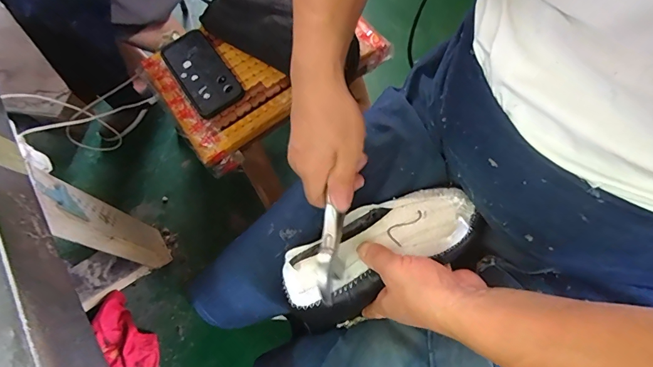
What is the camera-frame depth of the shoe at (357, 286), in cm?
37.8
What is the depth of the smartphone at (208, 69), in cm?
63.6
